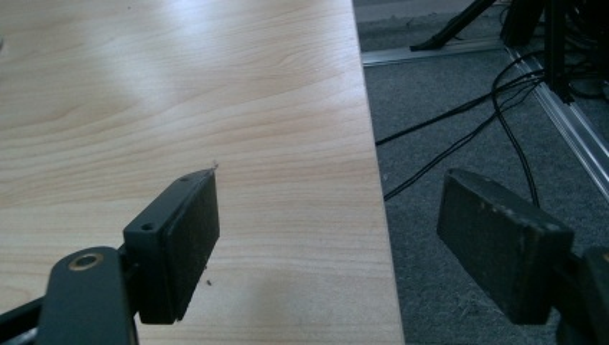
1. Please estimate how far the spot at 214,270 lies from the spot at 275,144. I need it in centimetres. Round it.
Around 7cm.
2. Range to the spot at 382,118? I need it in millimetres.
Around 1070mm.
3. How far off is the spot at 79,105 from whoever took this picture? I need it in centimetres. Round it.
The camera is 22cm from the spot at 79,105.
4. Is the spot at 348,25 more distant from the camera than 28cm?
no
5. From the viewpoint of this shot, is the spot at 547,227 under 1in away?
no
